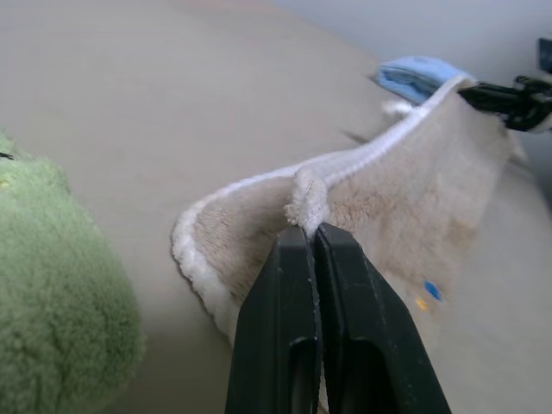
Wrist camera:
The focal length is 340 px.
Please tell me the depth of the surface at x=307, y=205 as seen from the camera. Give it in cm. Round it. roughly 10 centimetres
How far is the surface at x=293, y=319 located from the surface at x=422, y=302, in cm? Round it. roughly 12 centimetres
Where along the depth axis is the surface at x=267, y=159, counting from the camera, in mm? roughly 230 millimetres
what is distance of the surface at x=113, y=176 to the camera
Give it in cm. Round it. roughly 17 centimetres
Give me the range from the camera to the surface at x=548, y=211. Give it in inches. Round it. roughly 14 inches
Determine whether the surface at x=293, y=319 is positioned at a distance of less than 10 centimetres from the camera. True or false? true
